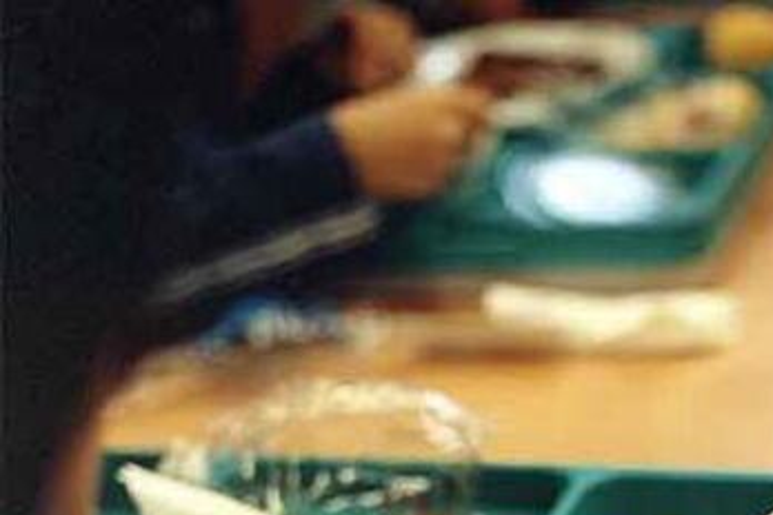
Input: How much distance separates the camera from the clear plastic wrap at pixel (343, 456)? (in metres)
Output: About 1.32 m
